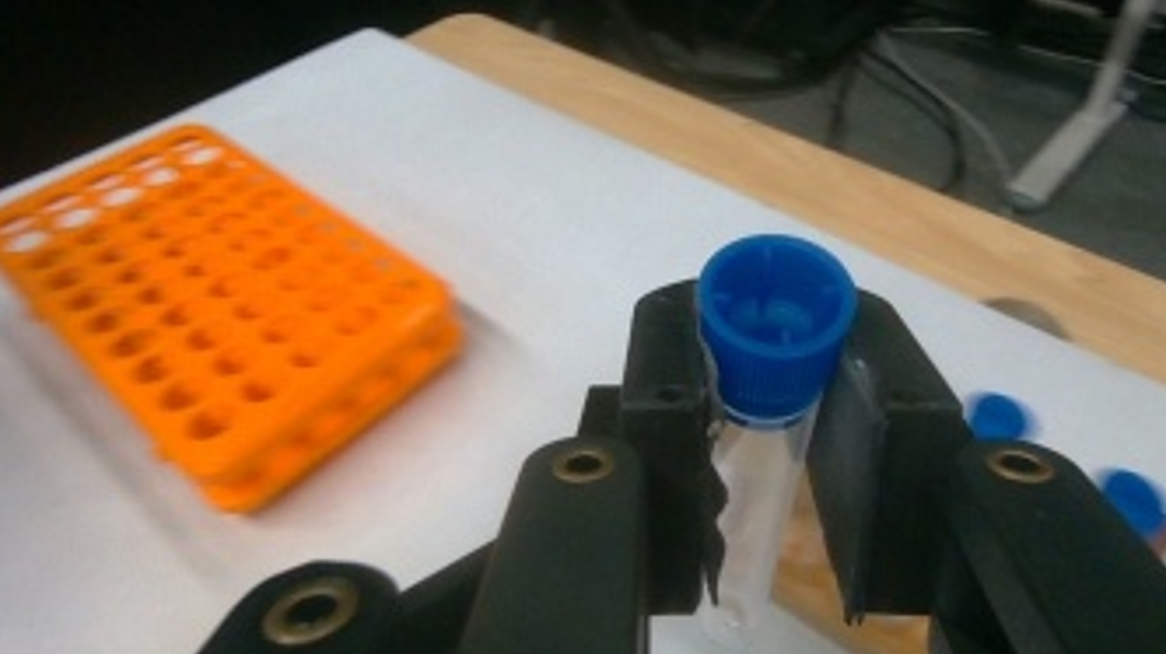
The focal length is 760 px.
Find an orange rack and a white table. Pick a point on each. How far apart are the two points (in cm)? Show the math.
Orange rack: at (204, 309), depth ~ 33.4 cm
White table: at (519, 218), depth ~ 44.9 cm
Offset across the image ~ 12.7 cm
Depth offset = 44.9 - 33.4 = 11.5 cm
Total distance = sqrt(offset across the image**2 + depth offset**2) = sqrt(12.7**2 + 11.5**2) = 17.1 cm
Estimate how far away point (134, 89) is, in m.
1.021
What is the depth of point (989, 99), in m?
1.690
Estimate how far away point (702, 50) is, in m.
1.675
